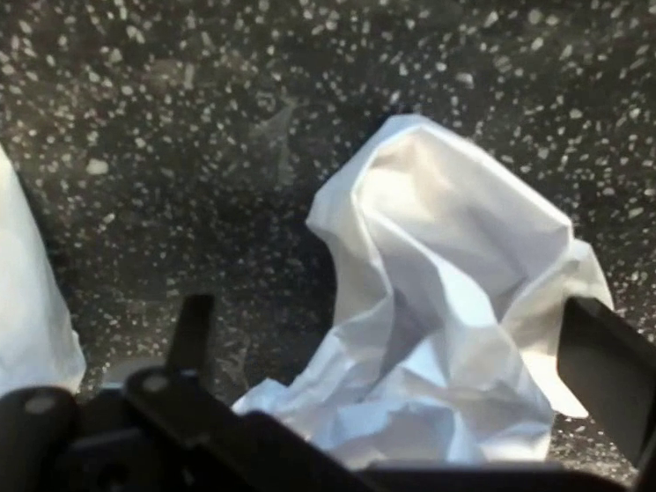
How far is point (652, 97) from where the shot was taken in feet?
0.474

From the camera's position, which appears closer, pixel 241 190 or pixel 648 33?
pixel 648 33

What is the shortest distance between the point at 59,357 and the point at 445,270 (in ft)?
0.336

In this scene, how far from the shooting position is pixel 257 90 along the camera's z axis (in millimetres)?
141

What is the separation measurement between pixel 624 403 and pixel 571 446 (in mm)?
100

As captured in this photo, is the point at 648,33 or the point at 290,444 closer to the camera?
the point at 290,444

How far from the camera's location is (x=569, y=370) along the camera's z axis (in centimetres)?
16.2

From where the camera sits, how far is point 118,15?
0.129 m

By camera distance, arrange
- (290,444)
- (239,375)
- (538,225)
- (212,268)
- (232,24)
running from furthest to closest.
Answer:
1. (239,375)
2. (212,268)
3. (538,225)
4. (232,24)
5. (290,444)

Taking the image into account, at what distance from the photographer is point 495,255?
0.518ft

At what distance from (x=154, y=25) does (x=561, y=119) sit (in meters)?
0.091

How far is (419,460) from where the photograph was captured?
0.451ft

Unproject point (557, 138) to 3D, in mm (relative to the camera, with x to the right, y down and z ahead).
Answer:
(51, -24, 151)

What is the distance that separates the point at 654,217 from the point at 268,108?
9.8cm

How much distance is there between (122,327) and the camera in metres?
0.194

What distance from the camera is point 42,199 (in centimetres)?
16.1

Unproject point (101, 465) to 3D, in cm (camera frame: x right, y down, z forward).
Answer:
(-3.9, 3.8, 10.9)

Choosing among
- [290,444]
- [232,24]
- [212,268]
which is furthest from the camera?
[212,268]

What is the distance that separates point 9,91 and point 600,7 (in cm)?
12.6

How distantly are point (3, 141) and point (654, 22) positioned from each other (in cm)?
14.4

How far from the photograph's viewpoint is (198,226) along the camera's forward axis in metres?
0.167

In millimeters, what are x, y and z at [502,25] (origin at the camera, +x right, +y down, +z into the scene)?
(35, -45, 133)

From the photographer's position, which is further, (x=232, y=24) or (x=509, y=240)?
(x=509, y=240)
